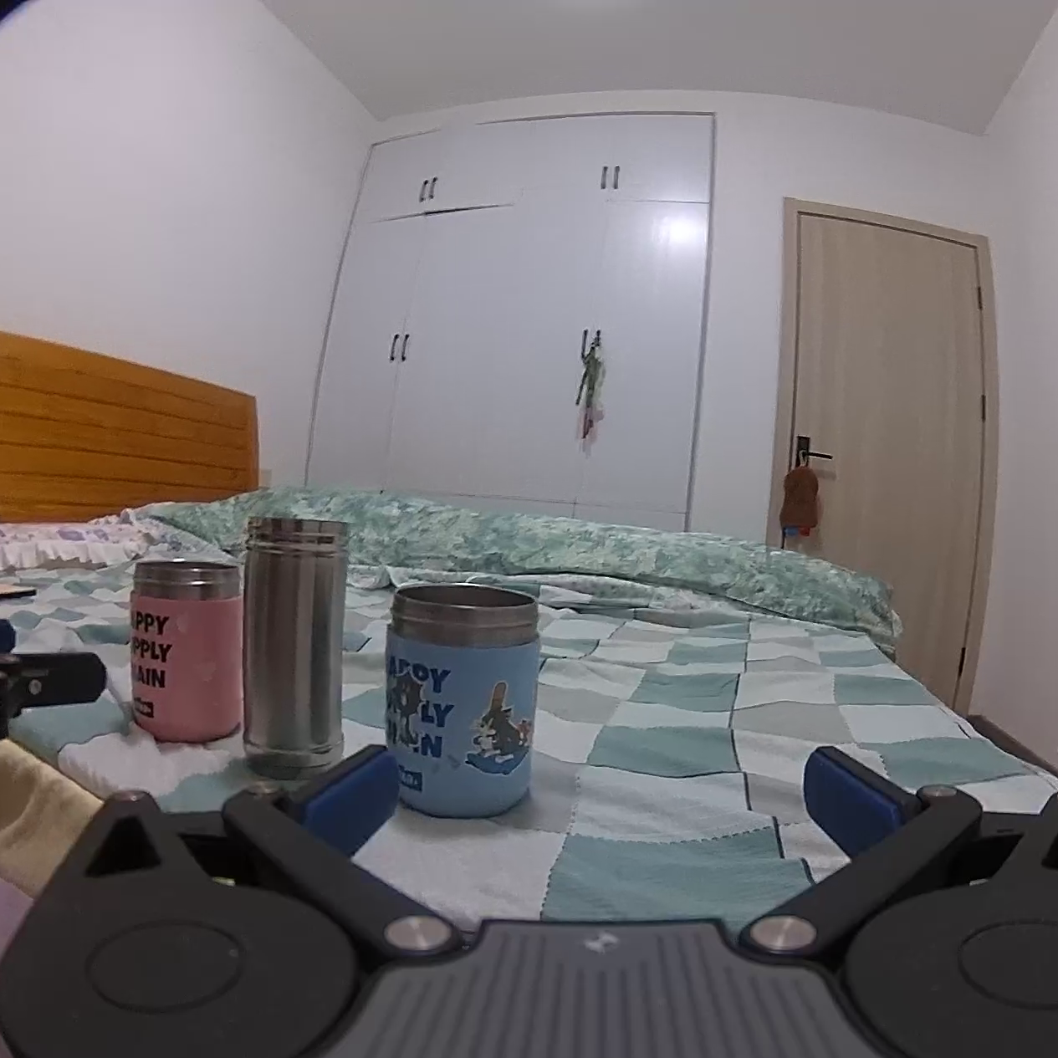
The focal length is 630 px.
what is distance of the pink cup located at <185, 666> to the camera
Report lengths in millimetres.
328 mm

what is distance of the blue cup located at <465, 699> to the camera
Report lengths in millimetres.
296 mm

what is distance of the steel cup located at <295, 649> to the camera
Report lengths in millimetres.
317 mm

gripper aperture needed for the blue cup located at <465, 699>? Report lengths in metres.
0.079 m

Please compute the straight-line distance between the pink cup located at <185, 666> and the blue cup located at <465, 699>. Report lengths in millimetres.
200 mm

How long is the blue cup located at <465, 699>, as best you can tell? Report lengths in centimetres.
12.4 cm

